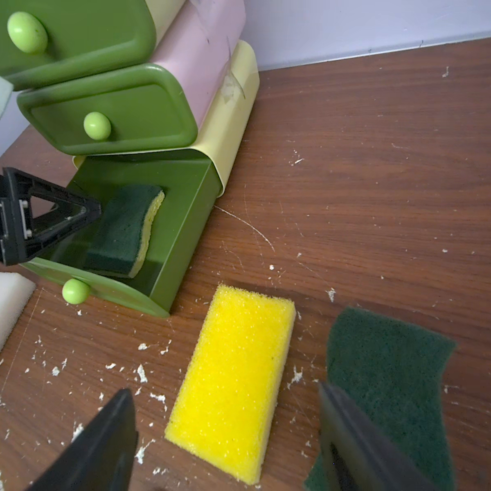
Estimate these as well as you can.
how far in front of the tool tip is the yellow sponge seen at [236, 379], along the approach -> The yellow sponge seen at [236, 379]: 0.082m.
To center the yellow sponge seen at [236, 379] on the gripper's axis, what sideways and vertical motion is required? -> Move 0.014m right and 0.090m down.
